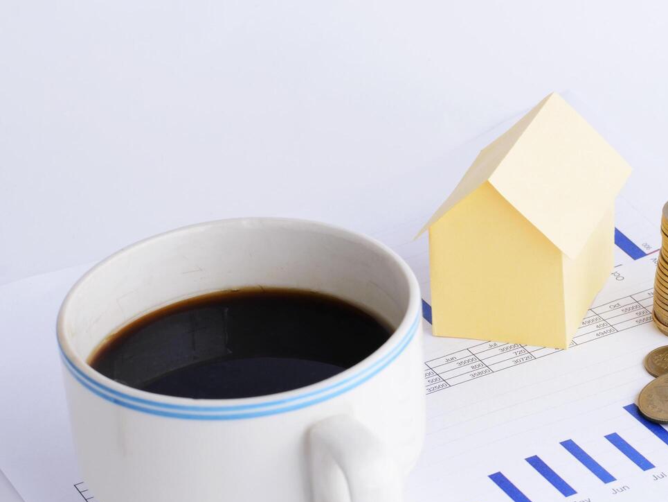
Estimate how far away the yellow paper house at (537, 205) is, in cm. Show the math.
Edge pixels: (555, 93), (555, 349)
Actual size ≈ 6.8 cm
Size in pixels = 349 − 93 = 256 px
Focal length ≈ 2200 px
Distance = focal length × actual size ÷ size in pixels = 2200 × 6.8 ÷ 256 = 58.4 cm
